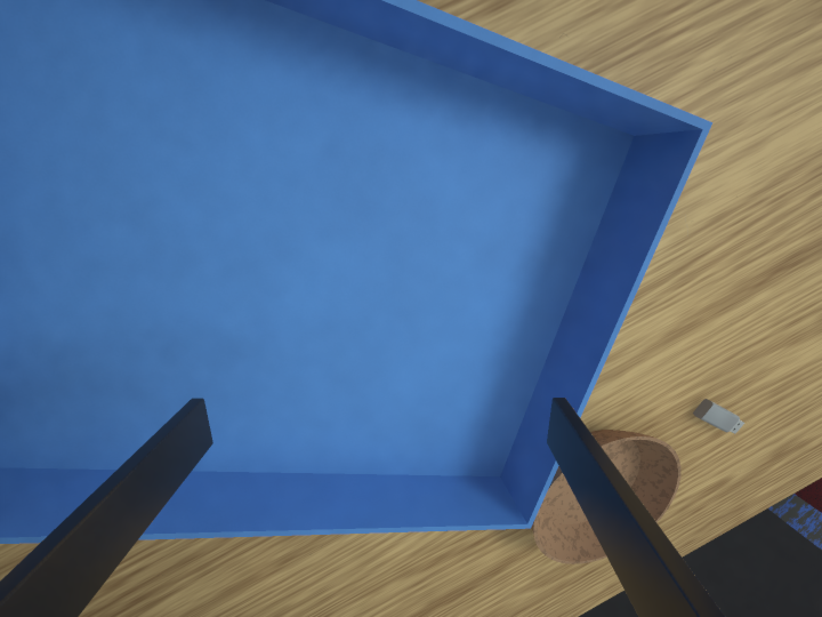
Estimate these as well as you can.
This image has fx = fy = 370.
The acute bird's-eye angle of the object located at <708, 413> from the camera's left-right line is 30°.
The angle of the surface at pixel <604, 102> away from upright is 0°.
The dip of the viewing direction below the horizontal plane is 65°.
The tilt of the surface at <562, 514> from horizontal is 0°.
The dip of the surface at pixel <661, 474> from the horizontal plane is 61°.
